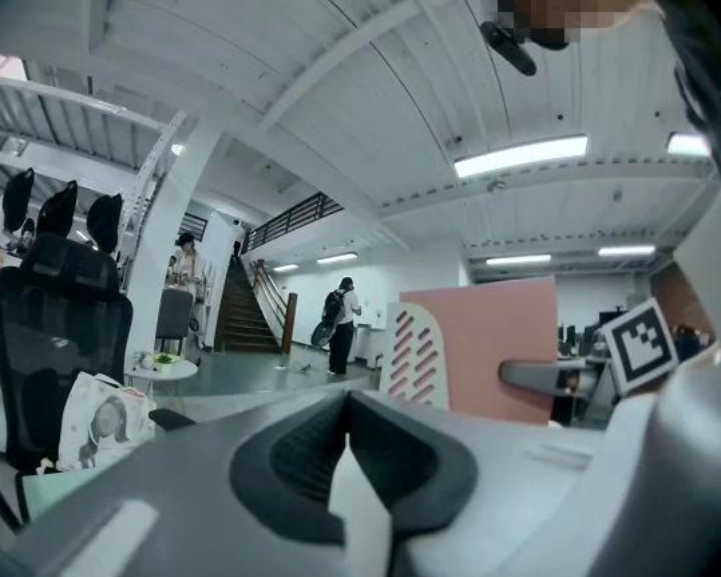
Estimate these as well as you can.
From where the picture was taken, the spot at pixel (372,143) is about 74.7 in away.
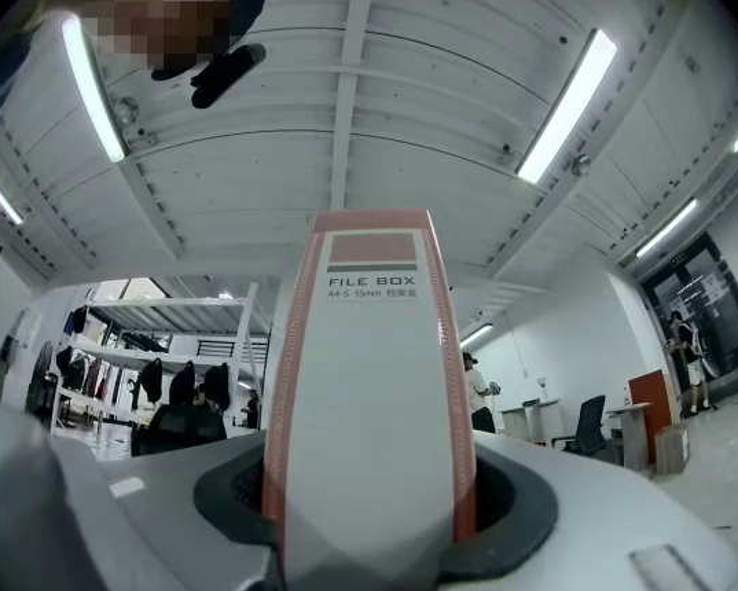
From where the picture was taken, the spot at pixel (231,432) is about 35.8 in away.
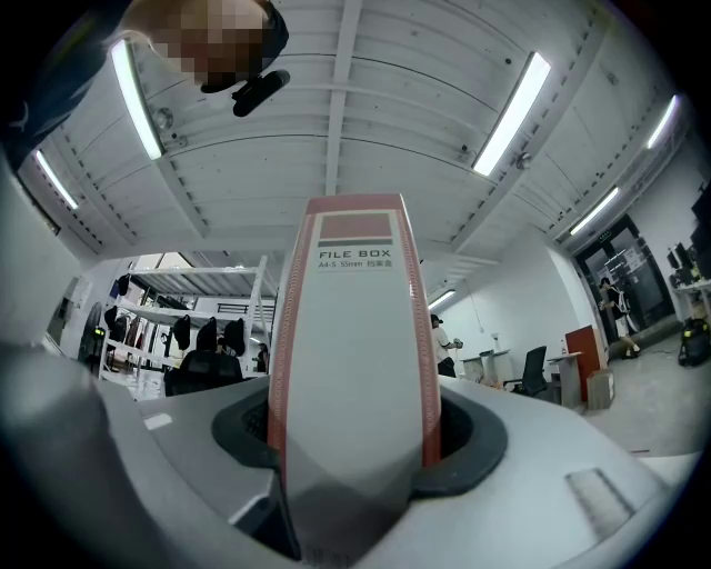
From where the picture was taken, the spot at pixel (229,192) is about 63.8 in away.
